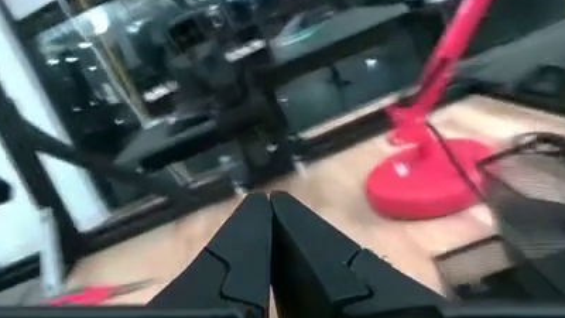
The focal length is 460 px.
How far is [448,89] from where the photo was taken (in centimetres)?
79.7

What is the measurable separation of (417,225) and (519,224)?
10.7 centimetres

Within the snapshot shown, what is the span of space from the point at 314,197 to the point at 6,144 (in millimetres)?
462

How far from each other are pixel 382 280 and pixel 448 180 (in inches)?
18.38

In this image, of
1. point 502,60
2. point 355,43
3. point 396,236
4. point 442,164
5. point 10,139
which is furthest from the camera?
point 502,60

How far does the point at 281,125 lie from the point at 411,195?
33.2cm

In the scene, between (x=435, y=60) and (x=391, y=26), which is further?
(x=391, y=26)

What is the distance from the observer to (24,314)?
0.109 ft

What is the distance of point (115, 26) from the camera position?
205.0cm

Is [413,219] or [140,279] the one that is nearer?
[413,219]

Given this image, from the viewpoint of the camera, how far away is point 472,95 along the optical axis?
77.6 centimetres

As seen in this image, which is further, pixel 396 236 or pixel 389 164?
pixel 389 164

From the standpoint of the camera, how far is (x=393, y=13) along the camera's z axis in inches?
42.00

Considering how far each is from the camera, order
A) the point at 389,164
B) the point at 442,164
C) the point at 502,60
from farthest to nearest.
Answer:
the point at 502,60, the point at 389,164, the point at 442,164

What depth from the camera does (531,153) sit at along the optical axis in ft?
1.748

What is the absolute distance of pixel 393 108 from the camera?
21.82 inches

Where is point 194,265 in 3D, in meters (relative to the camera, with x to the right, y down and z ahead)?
(-0.014, 0.016, 0.069)

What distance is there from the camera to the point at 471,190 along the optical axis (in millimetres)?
487

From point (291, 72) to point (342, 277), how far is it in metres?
1.002

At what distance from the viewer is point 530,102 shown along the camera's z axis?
653mm

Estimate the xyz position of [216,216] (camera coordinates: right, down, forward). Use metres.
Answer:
(-0.103, 0.089, 0.709)

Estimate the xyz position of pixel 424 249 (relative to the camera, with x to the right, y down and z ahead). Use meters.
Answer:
(0.131, 0.084, 0.452)

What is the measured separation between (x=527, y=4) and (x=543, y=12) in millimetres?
121
